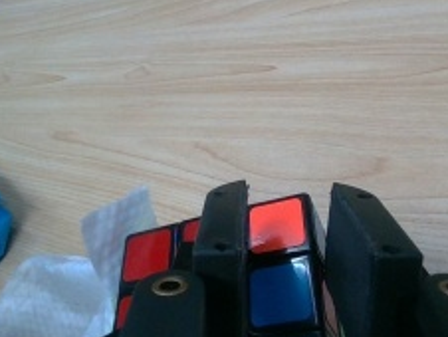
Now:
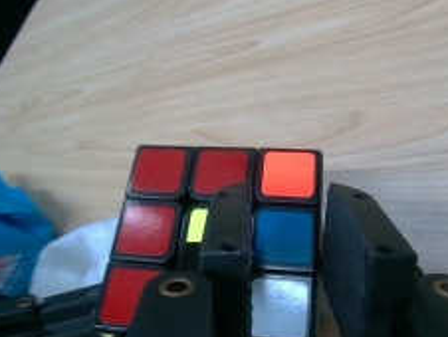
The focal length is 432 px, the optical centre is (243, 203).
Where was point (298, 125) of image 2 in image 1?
[315, 160]
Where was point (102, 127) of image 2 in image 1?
[83, 121]
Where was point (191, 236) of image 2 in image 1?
hidden
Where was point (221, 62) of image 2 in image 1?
[231, 79]
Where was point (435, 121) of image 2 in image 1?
out of view
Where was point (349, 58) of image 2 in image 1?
[375, 102]
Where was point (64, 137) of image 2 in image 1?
[35, 123]
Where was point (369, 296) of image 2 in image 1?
on the gripper
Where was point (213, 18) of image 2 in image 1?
[226, 34]
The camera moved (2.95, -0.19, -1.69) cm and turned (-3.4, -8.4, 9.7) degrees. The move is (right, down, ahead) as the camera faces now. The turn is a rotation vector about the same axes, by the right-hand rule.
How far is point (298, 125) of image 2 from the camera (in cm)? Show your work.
Match in image 1: (315, 160)
Lens distortion: small
Without the rotation = (315, 160) rotated by (3.4, 8.4, -9.7) degrees = (372, 114)
Shift in x = 372 - 298 = 74 px
Pixels from centre = 372 - 243 = 129 px
Depth = (focal length × move right - pixels from centre × move ahead) / shift = (432 × 2.95 - 129 × (-1.69)) / 74 = (1274.4 - (-218.01)) / 74 = 1492.41 / 74 = 20.2 cm
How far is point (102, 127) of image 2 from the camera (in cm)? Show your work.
Match in image 1: (83, 121)
Lens distortion: small
Without the rotation = (83, 121) rotated by (3.4, 8.4, -9.7) degrees = (137, 121)
Shift in x = 137 - 102 = 35 px
Pixels from centre = 137 - 243 = -106 px
Depth = (focal length × move right - pixels from centre × move ahead) / shift = (432 × 2.95 - (-106) × (-1.69)) / 35 = (1274.4 - 179.14) / 35 = 1095.26 / 35 = 31.3 cm
